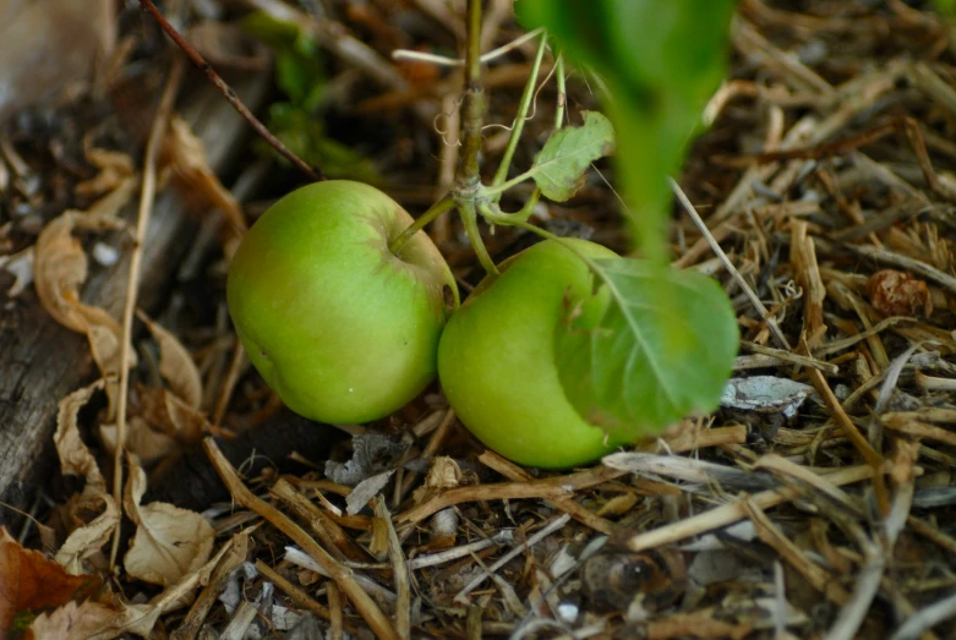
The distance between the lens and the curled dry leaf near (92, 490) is 37.3 cm.
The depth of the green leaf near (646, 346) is 30.1 cm.
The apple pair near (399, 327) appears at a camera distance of 33.7 cm.
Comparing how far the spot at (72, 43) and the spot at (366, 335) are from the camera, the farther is the spot at (72, 43).
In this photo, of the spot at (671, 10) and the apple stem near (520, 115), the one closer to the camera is the spot at (671, 10).
